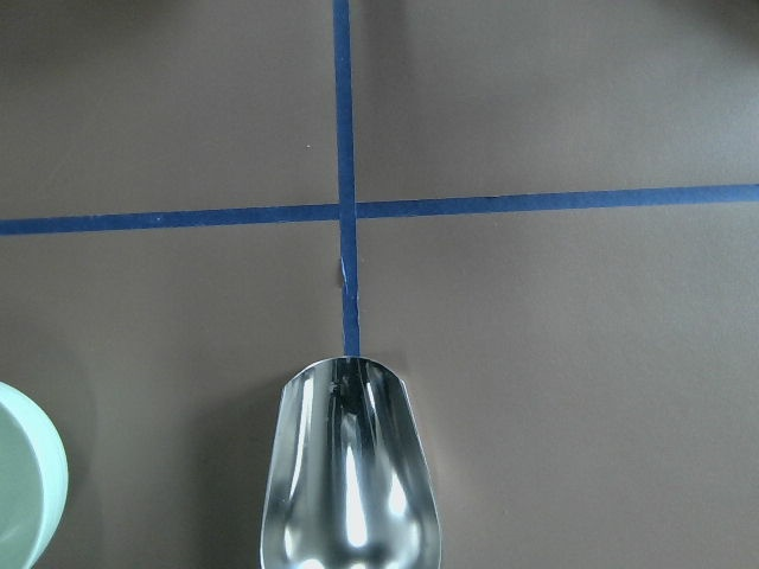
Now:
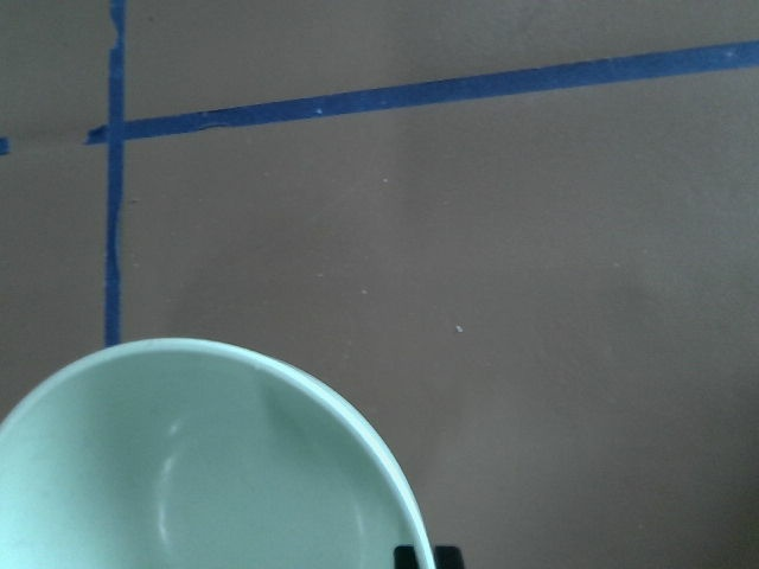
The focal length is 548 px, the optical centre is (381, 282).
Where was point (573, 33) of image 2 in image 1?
[68, 196]
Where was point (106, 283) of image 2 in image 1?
out of view
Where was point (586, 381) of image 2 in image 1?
[73, 424]
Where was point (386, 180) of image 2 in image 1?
out of view
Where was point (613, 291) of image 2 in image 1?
[90, 366]
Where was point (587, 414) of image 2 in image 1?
[74, 444]
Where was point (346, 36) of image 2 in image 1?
out of view
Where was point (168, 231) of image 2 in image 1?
out of view
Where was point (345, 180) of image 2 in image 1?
out of view
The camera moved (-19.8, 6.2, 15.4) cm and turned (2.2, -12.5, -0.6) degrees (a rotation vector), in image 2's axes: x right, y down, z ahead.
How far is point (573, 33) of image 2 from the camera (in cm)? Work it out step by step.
In image 1: (68, 196)
Lens distortion: small
Without the rotation = (68, 196) rotated by (-2.2, 12.5, 0.6) degrees = (213, 222)
Disparity in x = 213 - 573 = -360 px
Pixels from centre = 213 - 381 = -168 px
Depth = (focal length * move right - pixels from centre * move ahead) / disparity = (548 * (-19.8) - (-168) * 15.4) / (-360) = (-10850.4 - (-2587.2)) / (-360) = -8263.2 / (-360) = 23.0 cm
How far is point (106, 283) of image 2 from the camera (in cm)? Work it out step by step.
In image 1: out of view, so can't triangulate
Depth by eye ≈ 28.3 cm
